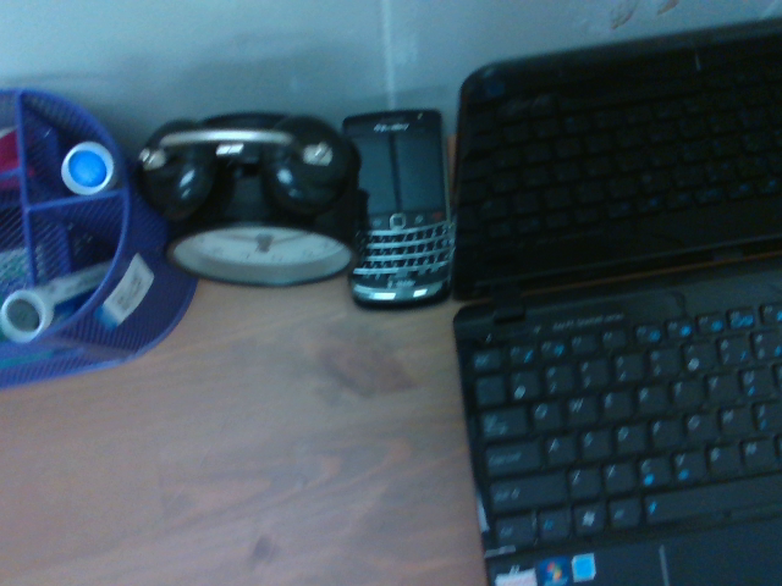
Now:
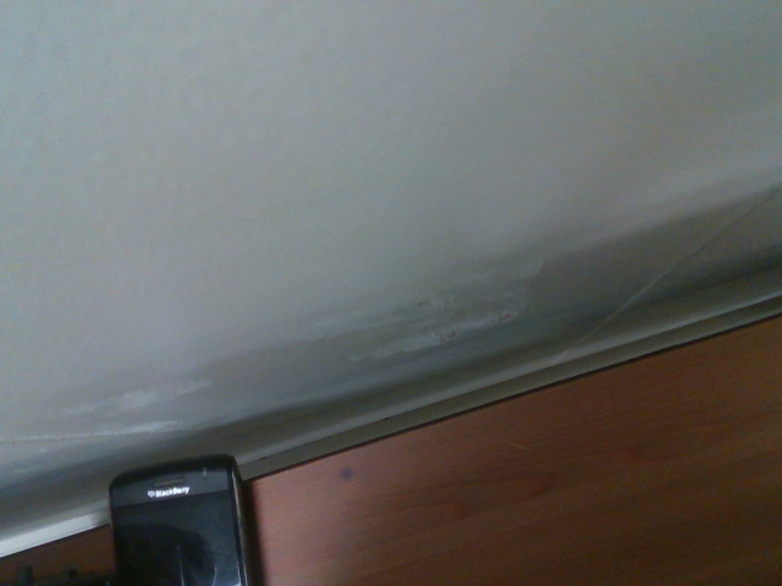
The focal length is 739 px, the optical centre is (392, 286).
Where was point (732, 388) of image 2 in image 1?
out of view
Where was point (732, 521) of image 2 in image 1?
out of view
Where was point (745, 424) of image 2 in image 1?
out of view
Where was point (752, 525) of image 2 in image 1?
out of view
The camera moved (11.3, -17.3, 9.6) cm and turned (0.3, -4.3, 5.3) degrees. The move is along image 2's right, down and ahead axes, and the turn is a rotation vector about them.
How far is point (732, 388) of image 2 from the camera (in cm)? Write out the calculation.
Same point in image 1: out of view, so can't triangulate
Depth by eye ≈ 31.4 cm
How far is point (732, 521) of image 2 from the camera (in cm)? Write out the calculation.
Same point in image 1: out of view, so can't triangulate
Depth by eye ≈ 30.7 cm
